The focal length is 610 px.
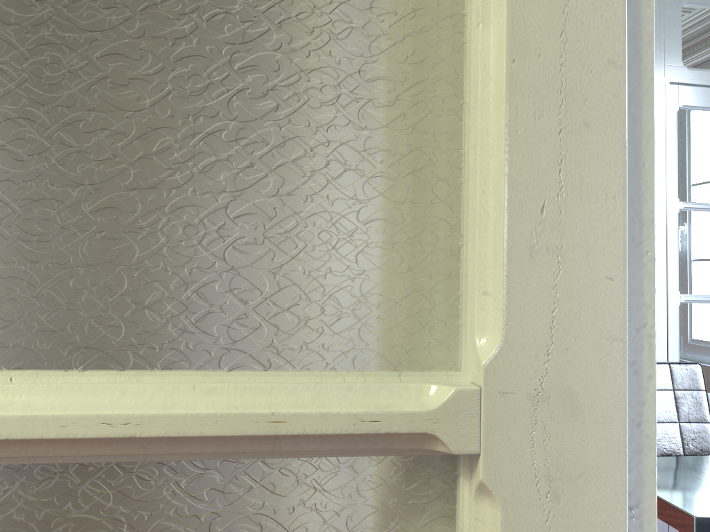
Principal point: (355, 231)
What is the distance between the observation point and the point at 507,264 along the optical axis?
0.99ft

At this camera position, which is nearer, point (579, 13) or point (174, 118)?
point (174, 118)

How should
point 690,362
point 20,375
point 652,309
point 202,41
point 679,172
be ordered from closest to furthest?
1. point 20,375
2. point 202,41
3. point 652,309
4. point 690,362
5. point 679,172

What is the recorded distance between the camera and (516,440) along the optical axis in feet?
0.97

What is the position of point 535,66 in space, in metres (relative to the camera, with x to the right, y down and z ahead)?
(0.09, -0.08, 0.31)

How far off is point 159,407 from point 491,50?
24 centimetres

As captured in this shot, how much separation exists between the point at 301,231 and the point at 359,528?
0.15 m

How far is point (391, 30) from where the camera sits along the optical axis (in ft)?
1.03

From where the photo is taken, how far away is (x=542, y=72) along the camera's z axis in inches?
12.2

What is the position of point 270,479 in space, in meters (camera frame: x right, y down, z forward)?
(-0.04, 0.12, 0.29)

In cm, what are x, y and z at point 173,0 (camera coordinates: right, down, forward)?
(-9, -11, 30)

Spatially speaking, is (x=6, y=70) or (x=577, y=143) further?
(x=577, y=143)

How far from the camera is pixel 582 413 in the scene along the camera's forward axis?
30 cm

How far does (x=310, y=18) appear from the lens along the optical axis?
31 centimetres

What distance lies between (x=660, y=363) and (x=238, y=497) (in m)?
2.55

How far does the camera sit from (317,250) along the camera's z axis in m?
0.30

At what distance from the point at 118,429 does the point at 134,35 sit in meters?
0.18

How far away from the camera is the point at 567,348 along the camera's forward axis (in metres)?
0.30

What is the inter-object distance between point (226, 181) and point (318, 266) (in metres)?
0.06

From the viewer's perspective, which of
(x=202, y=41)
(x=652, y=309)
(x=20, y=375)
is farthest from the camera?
(x=652, y=309)

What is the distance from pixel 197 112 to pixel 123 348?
0.12 metres

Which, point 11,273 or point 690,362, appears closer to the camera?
point 11,273

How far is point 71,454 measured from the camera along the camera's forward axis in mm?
271
